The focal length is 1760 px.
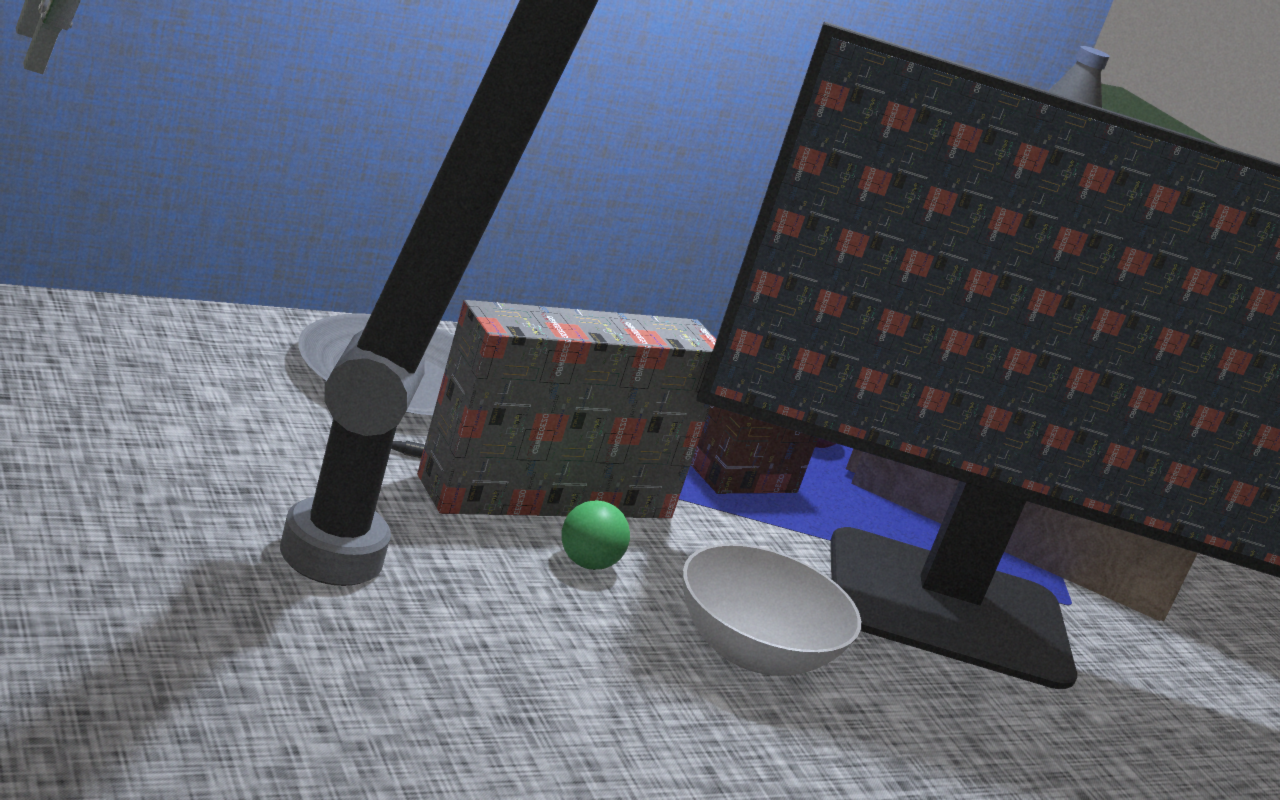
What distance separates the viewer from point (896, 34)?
2.181m

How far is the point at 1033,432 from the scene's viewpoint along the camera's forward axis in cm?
149.2

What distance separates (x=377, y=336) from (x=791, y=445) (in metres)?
0.524

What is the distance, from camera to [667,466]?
1.542 metres

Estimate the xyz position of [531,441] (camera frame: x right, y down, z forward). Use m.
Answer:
(-0.090, 0.035, 1.467)

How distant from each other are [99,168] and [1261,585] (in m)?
1.289

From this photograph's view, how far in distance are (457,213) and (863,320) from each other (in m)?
0.404

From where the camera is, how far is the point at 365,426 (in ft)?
4.184

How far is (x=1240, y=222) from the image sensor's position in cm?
140.4

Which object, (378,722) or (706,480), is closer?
(378,722)

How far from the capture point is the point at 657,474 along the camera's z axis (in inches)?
60.71

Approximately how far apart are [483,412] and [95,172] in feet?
2.208

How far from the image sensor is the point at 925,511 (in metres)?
1.727

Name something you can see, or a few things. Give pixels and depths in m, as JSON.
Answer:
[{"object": "monitor", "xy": [1011, 332], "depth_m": 1.458}, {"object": "box", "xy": [565, 411], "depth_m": 1.466}]

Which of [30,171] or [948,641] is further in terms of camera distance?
[30,171]

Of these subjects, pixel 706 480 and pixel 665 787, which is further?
pixel 706 480

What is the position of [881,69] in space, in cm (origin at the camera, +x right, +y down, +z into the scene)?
(18.9, -25.8, 137.8)

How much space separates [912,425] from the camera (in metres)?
1.499
